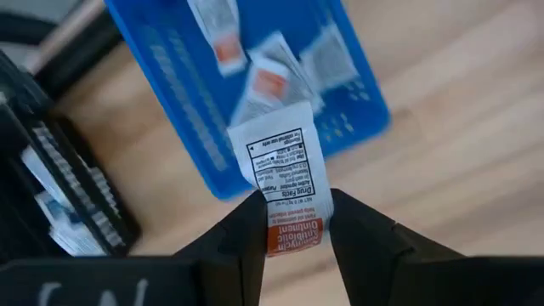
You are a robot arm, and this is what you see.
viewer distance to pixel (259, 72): 19.5 cm.
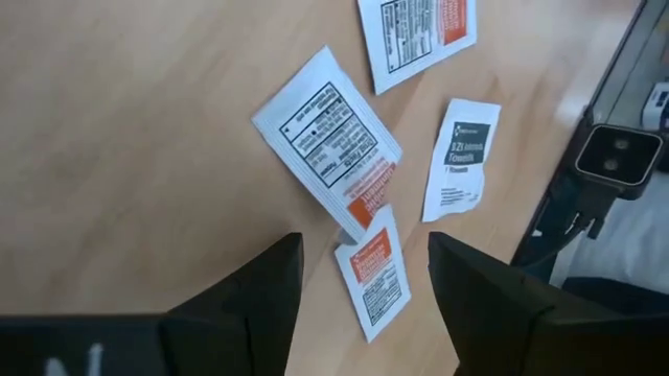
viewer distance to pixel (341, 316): 14.1 cm.
